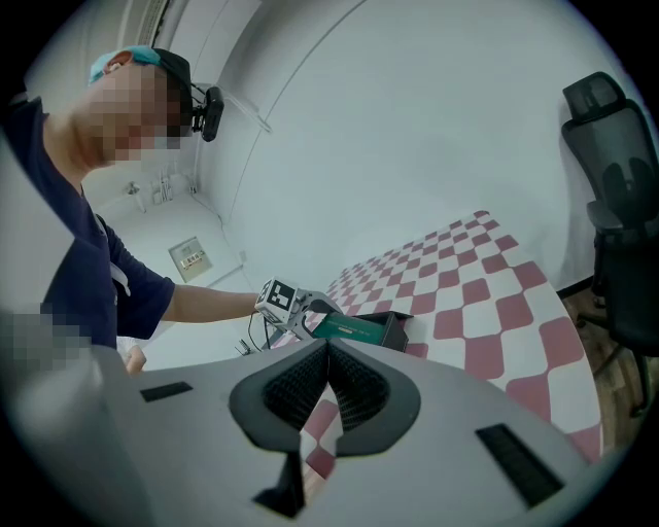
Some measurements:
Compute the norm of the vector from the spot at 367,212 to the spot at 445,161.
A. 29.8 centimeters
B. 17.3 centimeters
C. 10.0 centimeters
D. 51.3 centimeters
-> D
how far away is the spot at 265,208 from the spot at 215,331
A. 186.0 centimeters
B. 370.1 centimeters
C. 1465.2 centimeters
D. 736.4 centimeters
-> A
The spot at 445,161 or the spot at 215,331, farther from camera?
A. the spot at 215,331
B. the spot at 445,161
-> A
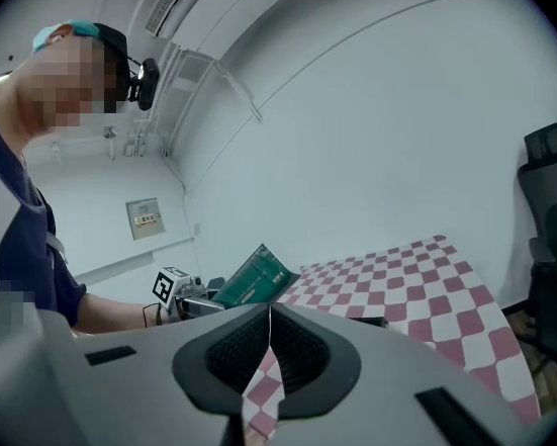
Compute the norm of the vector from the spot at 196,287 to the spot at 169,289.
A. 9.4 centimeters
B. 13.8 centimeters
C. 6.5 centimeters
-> C
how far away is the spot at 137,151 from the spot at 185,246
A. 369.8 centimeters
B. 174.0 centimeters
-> B
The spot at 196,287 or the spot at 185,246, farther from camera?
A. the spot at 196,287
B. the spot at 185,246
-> B
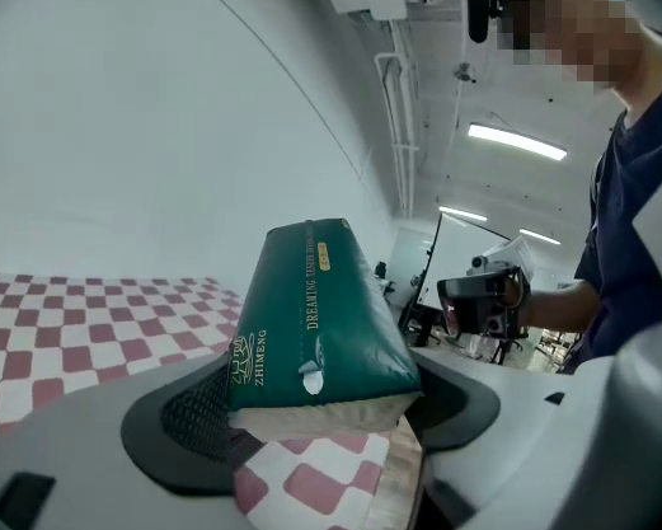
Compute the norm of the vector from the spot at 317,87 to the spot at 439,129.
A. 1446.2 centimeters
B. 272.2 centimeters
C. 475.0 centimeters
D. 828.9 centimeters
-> B
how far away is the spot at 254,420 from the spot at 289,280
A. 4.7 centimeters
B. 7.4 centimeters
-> B
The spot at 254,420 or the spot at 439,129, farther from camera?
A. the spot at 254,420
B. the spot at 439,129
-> B
